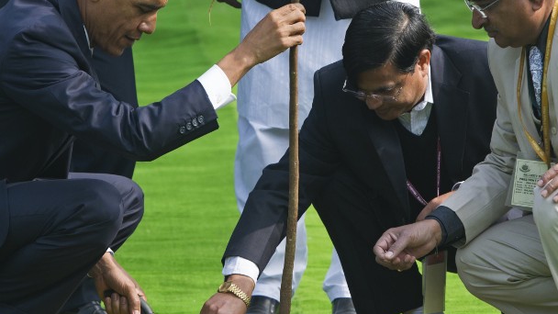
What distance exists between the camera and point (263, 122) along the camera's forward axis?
28.3 feet

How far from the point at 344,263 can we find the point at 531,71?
1.18m

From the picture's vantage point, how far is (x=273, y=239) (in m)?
6.86

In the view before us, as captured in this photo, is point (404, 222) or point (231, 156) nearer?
point (404, 222)

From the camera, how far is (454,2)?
2096 centimetres

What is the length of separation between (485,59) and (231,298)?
1.37 m

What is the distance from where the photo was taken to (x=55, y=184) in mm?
6712

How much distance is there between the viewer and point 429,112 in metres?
7.28

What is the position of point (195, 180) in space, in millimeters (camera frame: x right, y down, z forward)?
(-428, 119, 12836)

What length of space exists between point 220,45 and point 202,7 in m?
2.24

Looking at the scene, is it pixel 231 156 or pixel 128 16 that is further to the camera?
pixel 231 156

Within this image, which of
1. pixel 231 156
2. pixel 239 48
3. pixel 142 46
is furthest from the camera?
pixel 142 46

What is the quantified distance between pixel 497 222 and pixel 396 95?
0.46 m

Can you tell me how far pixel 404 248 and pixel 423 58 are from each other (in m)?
0.62

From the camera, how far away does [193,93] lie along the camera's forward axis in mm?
6362

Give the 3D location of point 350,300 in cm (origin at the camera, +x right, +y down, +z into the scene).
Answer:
(24, 47, 832)

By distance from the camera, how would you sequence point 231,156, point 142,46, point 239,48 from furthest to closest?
point 142,46 → point 231,156 → point 239,48

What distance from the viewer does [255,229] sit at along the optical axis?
6803mm

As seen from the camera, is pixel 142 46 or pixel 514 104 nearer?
pixel 514 104

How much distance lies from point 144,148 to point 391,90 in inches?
34.5

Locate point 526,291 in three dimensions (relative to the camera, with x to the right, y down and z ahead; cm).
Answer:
(64, 35, 657)

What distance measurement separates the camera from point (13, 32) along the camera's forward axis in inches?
258

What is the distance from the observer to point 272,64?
28.2 ft
